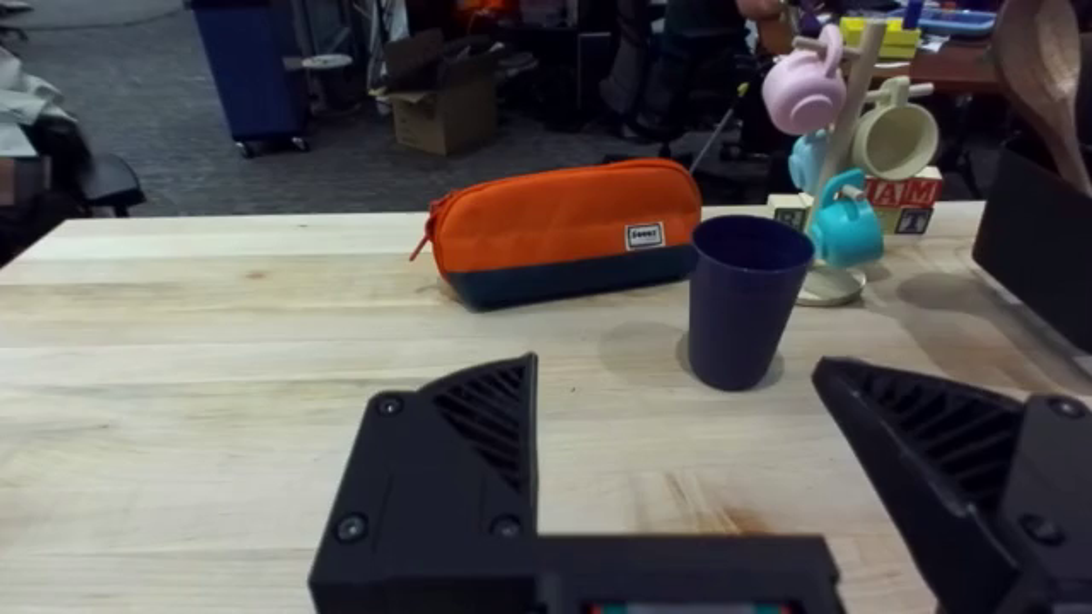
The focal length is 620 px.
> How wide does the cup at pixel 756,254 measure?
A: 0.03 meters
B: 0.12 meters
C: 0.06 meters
C
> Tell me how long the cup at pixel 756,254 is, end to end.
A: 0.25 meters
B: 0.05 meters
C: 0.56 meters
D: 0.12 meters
D
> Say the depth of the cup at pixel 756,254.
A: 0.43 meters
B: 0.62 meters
A
